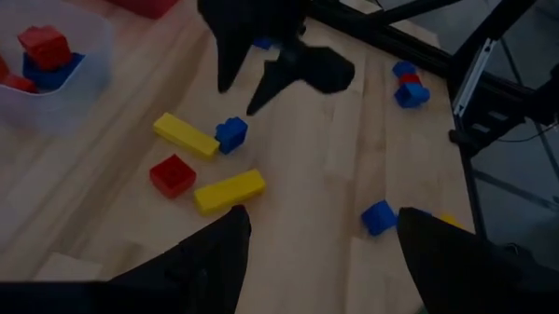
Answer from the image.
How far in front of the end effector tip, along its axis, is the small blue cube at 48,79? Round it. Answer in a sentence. The forward distance from the fingertips along the gripper's axis to the small blue cube at 48,79 is 9 in.
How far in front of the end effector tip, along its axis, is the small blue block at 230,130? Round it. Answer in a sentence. The forward distance from the fingertips along the gripper's axis to the small blue block at 230,130 is 9 in.
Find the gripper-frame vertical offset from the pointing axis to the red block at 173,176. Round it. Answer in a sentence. For the arm to point straight at the red block at 173,176, its up/down shift in gripper coordinates is 2 in down.
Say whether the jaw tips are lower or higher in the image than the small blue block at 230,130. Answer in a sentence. In the image, the jaw tips appear lower than the small blue block at 230,130.
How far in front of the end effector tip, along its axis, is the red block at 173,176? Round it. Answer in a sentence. The forward distance from the fingertips along the gripper's axis to the red block at 173,176 is 7 in.
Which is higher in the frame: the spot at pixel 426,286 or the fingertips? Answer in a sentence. In the frame, the fingertips appear higher than the spot at pixel 426,286.
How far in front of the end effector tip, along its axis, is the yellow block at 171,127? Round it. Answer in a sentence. The forward distance from the fingertips along the gripper's axis to the yellow block at 171,127 is 9 in.
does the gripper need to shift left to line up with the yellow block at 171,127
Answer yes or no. Yes
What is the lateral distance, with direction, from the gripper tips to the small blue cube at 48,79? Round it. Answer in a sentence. The TCP must translate sideways to align with the small blue cube at 48,79, by 11 in left.
